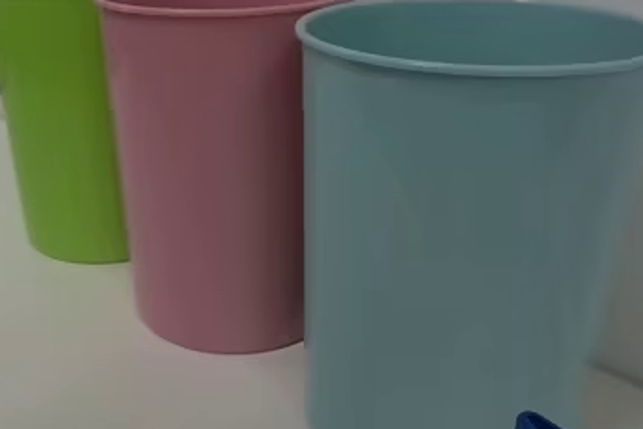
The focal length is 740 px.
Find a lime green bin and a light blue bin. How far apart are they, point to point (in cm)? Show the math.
Lime green bin: at (43, 32), depth ~ 51.1 cm
Light blue bin: at (466, 211), depth ~ 29.4 cm
Offset across the image ~ 26.2 cm
Depth offset = 51.1 - 29.4 = 21.7 cm
Distance = sqrt(offset across the image**2 + depth offset**2) = sqrt(26.2**2 + 21.7**2) = 34.0 cm
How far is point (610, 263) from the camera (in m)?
0.331
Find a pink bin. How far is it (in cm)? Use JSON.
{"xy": [207, 99], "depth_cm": 41.0}
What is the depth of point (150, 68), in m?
0.411
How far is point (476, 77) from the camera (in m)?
0.266
